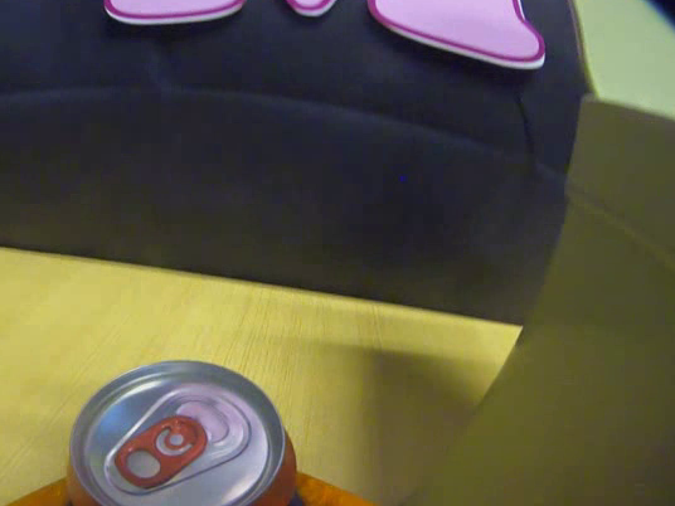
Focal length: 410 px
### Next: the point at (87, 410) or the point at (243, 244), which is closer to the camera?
The nearer one is the point at (87, 410).

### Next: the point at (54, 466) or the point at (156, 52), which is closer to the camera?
The nearer one is the point at (54, 466).

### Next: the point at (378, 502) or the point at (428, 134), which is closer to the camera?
The nearer one is the point at (378, 502).

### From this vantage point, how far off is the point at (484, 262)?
The camera is 44.2 centimeters from the point at (484, 262).

